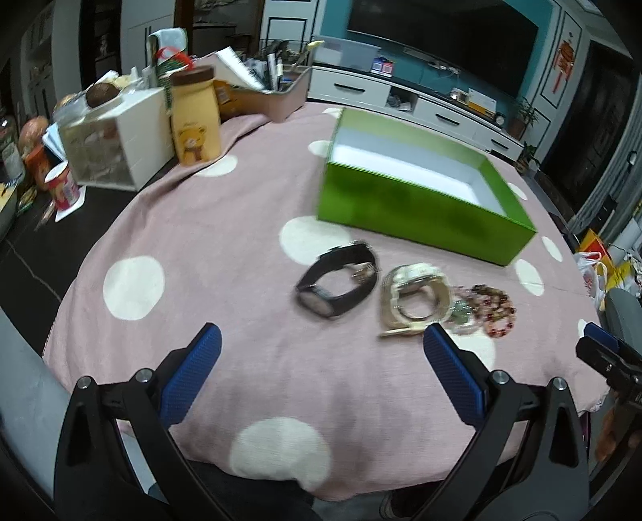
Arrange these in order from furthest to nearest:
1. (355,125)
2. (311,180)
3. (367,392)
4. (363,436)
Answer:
(355,125) > (311,180) > (367,392) > (363,436)

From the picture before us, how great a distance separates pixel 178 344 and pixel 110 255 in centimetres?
12.3

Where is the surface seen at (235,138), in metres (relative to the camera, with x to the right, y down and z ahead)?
(-0.138, -0.186, 0.348)

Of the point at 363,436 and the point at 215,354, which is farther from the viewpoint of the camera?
the point at 363,436

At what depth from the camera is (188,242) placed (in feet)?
0.726

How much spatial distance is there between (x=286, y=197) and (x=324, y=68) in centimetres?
172.3

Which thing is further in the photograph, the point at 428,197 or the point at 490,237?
the point at 490,237

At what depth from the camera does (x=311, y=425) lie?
14.1 centimetres

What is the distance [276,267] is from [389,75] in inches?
77.59

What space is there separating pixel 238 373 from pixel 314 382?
0.056 meters

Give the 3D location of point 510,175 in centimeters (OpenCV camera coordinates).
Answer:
(55.4, -23.0, 53.7)

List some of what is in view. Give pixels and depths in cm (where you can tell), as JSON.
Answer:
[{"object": "cream watch", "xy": [415, 299], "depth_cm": 22.4}, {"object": "clear-green bracelet", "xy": [462, 317]}, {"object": "white drawer box", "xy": [120, 140]}, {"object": "pink dotted tablecloth", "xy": [241, 249], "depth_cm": 22.8}, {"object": "open green box", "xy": [417, 209], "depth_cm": 23.6}, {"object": "red cup", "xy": [62, 186]}]

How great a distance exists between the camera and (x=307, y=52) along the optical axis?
1.222 feet

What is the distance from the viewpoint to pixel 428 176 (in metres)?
0.385

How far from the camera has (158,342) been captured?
155 mm

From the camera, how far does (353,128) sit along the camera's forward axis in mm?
369

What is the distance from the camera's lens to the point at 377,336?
19.4 centimetres

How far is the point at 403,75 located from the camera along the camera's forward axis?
1.635 meters
